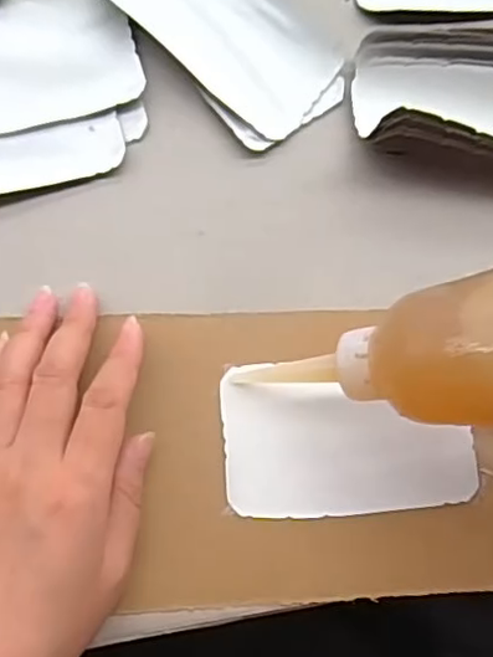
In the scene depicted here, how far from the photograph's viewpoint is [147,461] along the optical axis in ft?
0.987

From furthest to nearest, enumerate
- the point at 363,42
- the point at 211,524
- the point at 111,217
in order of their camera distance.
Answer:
1. the point at 363,42
2. the point at 111,217
3. the point at 211,524

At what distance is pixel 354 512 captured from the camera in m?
0.319

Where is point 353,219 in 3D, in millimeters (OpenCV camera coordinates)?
(52, -53, 356)

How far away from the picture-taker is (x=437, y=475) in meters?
0.328

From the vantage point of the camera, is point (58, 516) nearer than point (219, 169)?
Yes

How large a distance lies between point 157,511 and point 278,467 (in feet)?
0.194

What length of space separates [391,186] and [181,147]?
10.7cm

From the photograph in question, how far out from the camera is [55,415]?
277 mm

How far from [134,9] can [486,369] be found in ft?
0.789

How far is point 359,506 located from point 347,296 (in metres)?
0.101

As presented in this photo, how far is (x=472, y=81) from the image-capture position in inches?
14.54

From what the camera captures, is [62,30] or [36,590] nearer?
[36,590]

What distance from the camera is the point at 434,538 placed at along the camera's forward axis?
323 mm

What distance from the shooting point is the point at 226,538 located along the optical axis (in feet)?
0.998

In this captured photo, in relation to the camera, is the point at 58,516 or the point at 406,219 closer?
the point at 58,516

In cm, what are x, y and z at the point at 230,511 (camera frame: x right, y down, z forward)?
(-0.7, 8.3, 30.7)

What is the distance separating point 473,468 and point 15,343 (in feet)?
0.718

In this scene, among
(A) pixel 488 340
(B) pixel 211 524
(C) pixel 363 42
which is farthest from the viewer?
(C) pixel 363 42

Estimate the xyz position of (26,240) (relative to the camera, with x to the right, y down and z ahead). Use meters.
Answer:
(-0.103, -0.041, 0.326)

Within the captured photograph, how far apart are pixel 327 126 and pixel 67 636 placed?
0.267 meters

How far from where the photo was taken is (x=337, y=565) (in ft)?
1.016

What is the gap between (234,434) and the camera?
31.7cm
